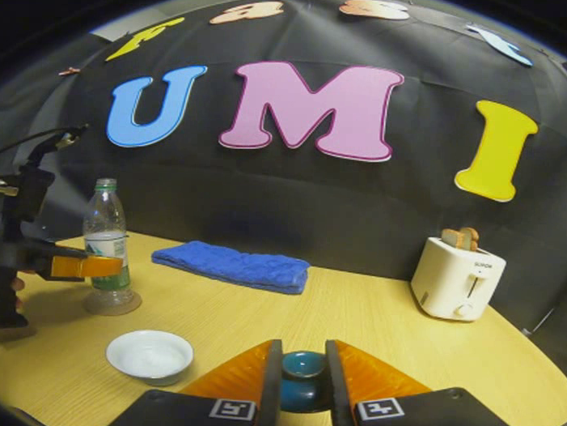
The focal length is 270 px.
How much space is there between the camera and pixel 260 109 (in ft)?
1.891

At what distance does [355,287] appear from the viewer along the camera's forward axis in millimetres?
537

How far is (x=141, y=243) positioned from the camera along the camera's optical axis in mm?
686

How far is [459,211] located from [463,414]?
59.9cm

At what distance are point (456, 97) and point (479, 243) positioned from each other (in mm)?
417

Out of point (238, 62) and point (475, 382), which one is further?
point (238, 62)

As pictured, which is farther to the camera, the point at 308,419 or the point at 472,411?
the point at 308,419

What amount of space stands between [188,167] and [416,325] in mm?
669

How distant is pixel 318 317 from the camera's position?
384mm

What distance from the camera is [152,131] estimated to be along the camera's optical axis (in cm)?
65.1

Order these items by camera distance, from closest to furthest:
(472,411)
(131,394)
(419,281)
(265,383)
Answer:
(472,411) → (265,383) → (131,394) → (419,281)

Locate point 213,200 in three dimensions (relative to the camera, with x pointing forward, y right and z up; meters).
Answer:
(0.656, -0.183, 0.040)

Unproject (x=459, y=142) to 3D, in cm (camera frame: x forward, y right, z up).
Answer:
(47.9, 39.8, 20.3)

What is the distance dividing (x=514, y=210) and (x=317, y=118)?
1.823 feet

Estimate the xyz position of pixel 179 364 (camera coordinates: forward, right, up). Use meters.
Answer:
(0.194, -0.106, -0.160)

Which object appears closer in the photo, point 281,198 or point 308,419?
point 308,419

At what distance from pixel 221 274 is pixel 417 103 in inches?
24.11

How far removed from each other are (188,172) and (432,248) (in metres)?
0.635

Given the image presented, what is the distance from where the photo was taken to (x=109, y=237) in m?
0.292

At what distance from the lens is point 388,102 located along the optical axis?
507 millimetres

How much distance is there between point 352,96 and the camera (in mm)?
523

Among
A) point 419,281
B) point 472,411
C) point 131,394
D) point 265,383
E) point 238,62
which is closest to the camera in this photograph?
point 472,411

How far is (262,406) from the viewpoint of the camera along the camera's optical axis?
0.063 meters
